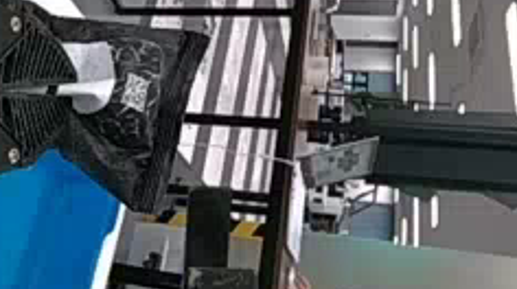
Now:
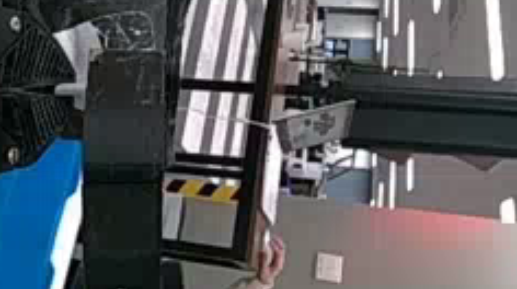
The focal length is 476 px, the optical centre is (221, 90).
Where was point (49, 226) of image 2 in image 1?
[89, 261]
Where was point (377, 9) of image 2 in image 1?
[396, 42]
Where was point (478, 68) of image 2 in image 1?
[502, 103]
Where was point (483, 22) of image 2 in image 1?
[504, 56]
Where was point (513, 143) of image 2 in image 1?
out of view
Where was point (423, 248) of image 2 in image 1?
[452, 288]
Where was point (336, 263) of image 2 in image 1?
out of view
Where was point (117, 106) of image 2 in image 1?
moved
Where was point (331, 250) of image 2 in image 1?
out of view
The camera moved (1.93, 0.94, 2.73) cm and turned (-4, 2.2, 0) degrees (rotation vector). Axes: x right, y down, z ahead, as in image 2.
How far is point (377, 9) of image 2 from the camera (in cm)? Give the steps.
Same point in image 1: (396, 42)
Lens distortion: small
With the camera's turn undone = (396, 42) rotated by (4, -2.2, 0) degrees = (377, 9)
Disparity in x = 377 - 377 = 0 px, too small to triangulate
Depth: about 893.4 cm
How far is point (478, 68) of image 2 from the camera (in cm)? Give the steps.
Same point in image 1: (502, 103)
Lens distortion: small
With the camera's turn undone = (502, 103) rotated by (4, -2.2, 0) degrees = (478, 70)
Disparity in y = 70 - 68 = 2 px, too small to triangulate
Depth: about 507.6 cm
